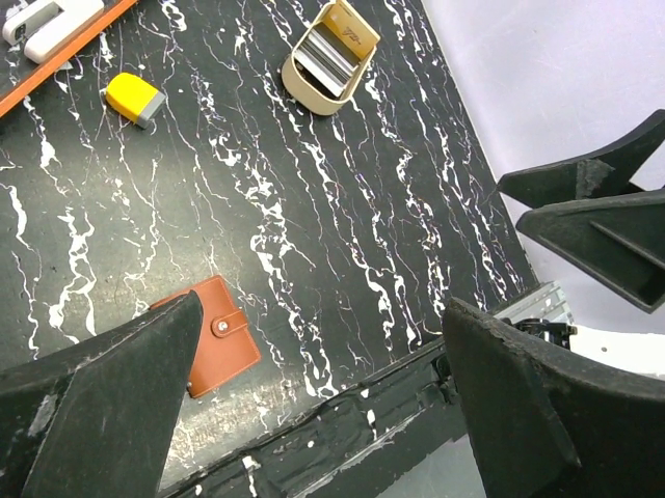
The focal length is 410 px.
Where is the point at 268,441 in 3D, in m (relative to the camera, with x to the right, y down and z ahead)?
(-0.061, 0.206, 0.439)

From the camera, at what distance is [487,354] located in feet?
0.35

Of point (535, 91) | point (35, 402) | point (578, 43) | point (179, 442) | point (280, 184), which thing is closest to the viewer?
point (35, 402)

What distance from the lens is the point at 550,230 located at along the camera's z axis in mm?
223

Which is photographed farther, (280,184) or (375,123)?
(375,123)

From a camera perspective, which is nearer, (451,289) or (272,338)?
(272,338)

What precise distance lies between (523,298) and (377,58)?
19.83 inches

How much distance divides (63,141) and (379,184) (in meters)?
0.41

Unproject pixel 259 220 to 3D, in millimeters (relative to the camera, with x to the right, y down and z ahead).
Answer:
(-81, -39, 503)

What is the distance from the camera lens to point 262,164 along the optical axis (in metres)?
0.53

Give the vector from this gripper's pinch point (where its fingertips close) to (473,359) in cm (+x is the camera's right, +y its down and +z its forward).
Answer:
(4.5, 1.3, -3.1)

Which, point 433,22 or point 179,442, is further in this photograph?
point 433,22

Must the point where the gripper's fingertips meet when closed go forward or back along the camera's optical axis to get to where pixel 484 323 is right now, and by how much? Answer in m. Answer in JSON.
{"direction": "back", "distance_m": 0.035}

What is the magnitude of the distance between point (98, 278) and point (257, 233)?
0.586 feet

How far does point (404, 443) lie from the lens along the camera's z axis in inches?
20.68

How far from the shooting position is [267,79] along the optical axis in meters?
0.57

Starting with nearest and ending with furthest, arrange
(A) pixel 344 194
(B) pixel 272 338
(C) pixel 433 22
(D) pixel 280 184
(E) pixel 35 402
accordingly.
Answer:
(E) pixel 35 402, (B) pixel 272 338, (D) pixel 280 184, (A) pixel 344 194, (C) pixel 433 22

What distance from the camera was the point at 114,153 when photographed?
1.423ft

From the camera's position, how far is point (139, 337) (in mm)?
102

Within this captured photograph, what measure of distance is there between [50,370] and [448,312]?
118 millimetres

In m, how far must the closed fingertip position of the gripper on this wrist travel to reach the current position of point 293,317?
0.35

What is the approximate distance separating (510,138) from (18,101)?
2.553 ft

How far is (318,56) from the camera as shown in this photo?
0.60 m

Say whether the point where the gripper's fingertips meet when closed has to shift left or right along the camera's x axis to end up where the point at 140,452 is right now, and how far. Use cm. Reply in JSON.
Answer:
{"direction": "left", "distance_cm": 4.5}

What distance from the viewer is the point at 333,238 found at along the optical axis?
0.55 meters

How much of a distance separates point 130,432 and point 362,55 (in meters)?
0.67

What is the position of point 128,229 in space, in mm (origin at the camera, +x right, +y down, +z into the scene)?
(-204, -23, 421)
